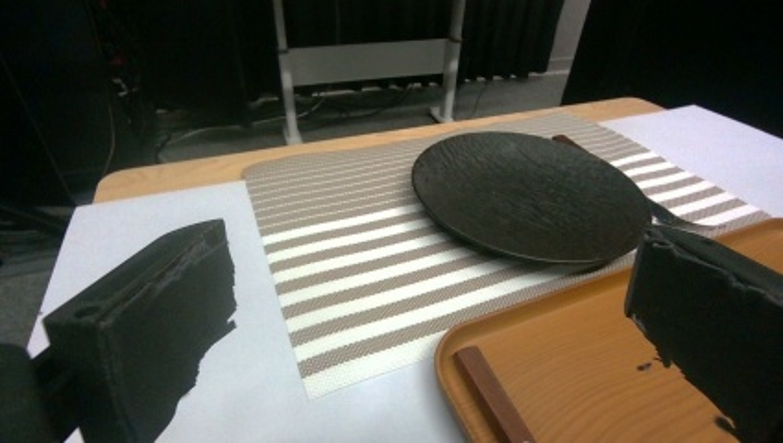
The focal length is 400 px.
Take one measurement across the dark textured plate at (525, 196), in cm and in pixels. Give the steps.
Real size ≈ 20.1 cm
Edge pixels: (413, 174), (648, 221)
Apparent size = √((648 − 413)² + (221 − 174)²) = 240 px
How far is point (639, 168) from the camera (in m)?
0.443
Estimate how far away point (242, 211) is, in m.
0.355
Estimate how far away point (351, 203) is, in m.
0.369
